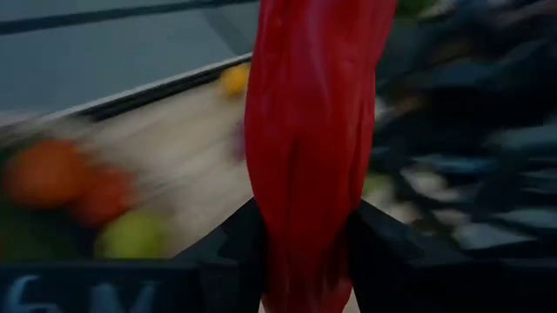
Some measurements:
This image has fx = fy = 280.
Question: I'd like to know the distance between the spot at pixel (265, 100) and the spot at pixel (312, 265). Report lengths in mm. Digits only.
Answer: 49

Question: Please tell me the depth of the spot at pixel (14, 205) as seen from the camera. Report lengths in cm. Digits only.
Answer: 32.5

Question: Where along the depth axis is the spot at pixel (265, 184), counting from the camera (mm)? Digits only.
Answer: 77

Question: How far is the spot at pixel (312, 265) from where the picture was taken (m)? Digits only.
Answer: 0.081

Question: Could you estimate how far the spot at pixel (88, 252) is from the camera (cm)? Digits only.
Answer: 34.7

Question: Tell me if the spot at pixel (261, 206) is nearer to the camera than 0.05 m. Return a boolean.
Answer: false

